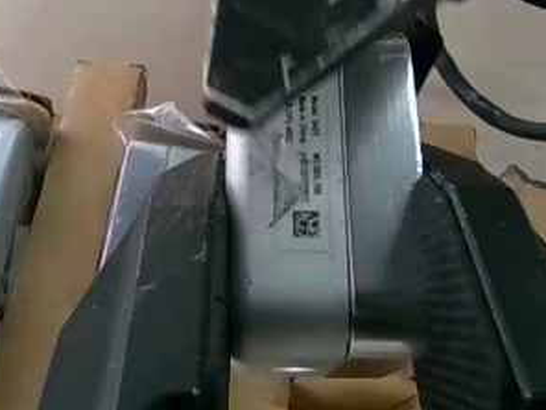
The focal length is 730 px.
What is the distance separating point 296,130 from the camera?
0.282 feet

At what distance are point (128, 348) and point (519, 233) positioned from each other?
0.129ft

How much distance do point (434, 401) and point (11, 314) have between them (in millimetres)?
104

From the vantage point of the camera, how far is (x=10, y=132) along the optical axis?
159 millimetres

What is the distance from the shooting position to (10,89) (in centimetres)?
16.3

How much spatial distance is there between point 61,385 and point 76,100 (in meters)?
0.127

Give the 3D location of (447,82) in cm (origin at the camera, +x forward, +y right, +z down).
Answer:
(21.9, 5.3, -3.7)

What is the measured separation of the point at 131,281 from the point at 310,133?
2.9cm

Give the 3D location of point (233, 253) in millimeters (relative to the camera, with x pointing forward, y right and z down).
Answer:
(82, -4, 5)

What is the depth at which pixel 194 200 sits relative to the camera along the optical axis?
82 millimetres

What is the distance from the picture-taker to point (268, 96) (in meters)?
0.073

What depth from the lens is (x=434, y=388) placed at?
0.259 feet

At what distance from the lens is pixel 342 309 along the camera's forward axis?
0.260ft

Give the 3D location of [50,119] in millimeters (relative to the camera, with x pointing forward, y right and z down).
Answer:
(168, -52, -20)

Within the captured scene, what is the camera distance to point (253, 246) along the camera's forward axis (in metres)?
0.081

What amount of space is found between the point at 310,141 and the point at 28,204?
10.1 centimetres

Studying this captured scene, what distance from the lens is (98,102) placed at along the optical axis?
0.178 meters
